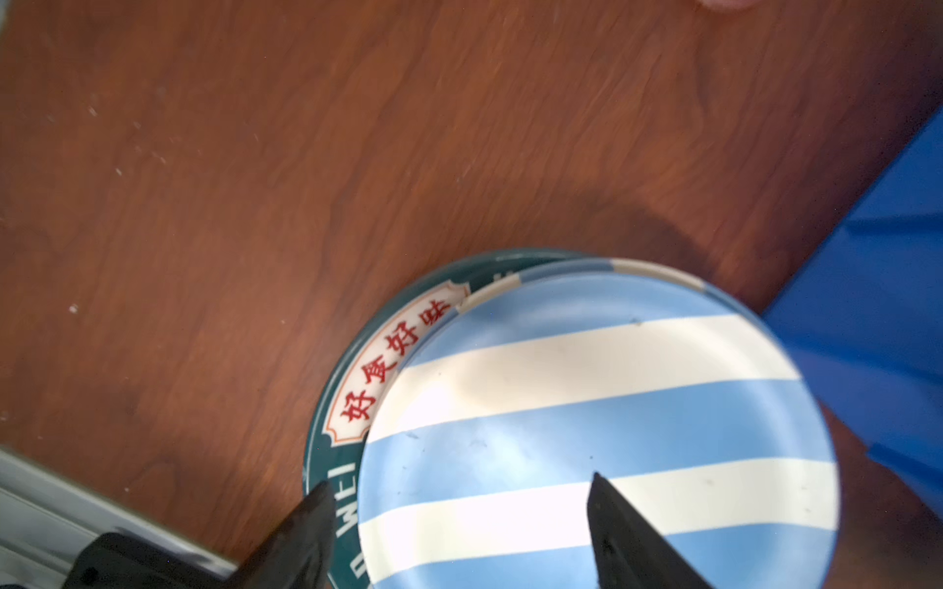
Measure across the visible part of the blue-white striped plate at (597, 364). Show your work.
Physical size ≈ 18.9 cm
Edge pixels: (373, 424), (824, 424)
Apparent size = 824 - 373 = 451 px
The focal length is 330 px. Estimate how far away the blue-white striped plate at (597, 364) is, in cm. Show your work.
Depth = focal length · physical size / apparent size = 330 · 18.9 / 451 = 13.8 cm
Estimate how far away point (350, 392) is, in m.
0.143
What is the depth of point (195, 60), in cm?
14.9
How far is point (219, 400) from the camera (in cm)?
17.1
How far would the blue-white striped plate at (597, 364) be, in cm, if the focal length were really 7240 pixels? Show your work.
Depth = focal length · physical size / apparent size = 7240 · 18.9 / 451 = 303.4 cm
